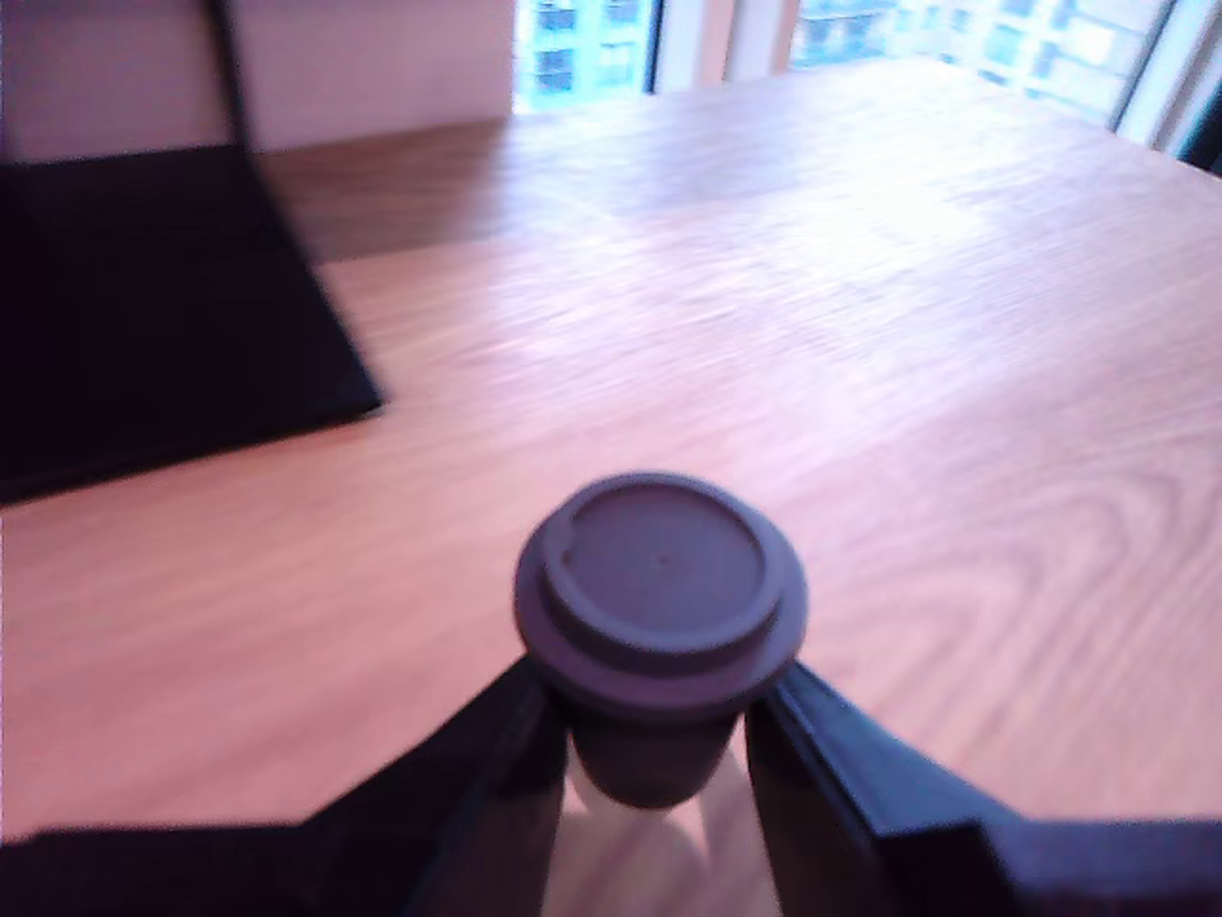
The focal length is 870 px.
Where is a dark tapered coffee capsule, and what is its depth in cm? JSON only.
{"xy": [659, 593], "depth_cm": 10.1}
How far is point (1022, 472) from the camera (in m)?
0.253
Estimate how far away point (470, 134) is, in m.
0.407
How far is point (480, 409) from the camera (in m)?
0.253
